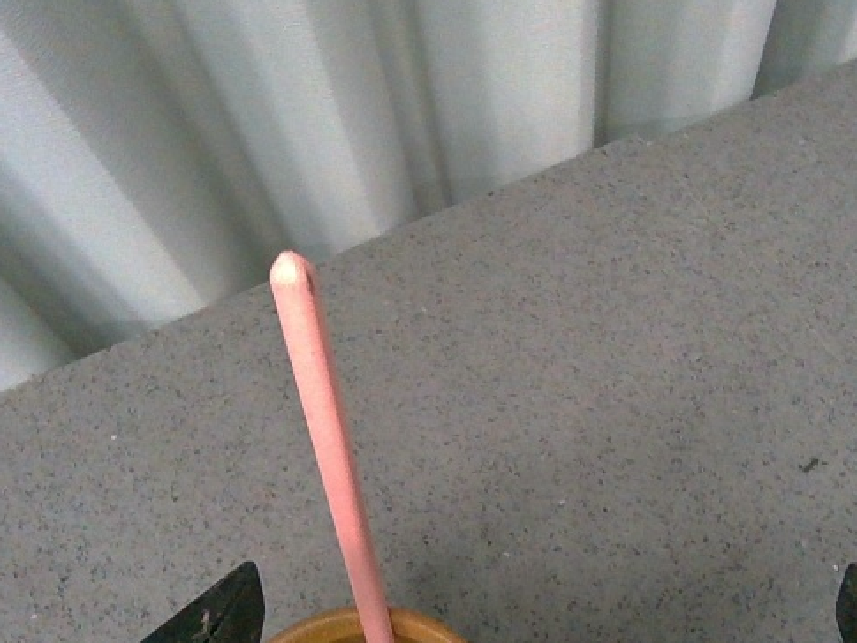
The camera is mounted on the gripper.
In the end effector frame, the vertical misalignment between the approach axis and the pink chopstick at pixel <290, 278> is 0.030 m up.
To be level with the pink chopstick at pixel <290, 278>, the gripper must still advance 0.045 m.
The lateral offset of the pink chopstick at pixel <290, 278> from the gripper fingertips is 0.041 m left.
